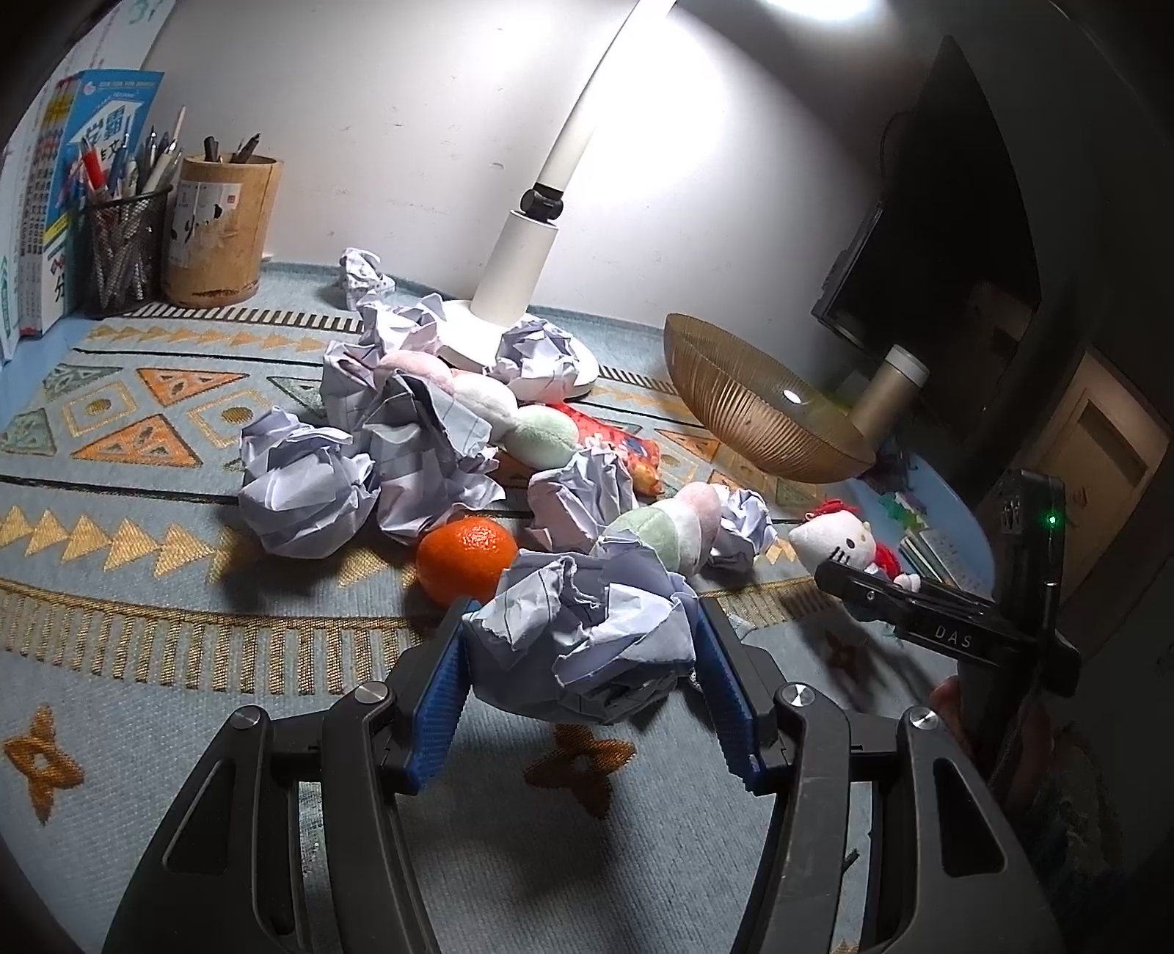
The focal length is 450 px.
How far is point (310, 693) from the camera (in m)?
0.12
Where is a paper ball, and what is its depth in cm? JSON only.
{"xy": [587, 631], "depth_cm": 8.5}
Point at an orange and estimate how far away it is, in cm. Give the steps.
Position in the image: (466, 558)
Endpoints: (435, 602), (486, 517)
Size in pixels = √((486 - 435)² + (602 - 517)²) = 99 px
Physical size ≈ 3.7 cm
Depth = focal length · physical size / size in pixels = 450 · 3.7 / 99 = 16.8 cm
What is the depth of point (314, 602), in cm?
14.3
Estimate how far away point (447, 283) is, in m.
0.41
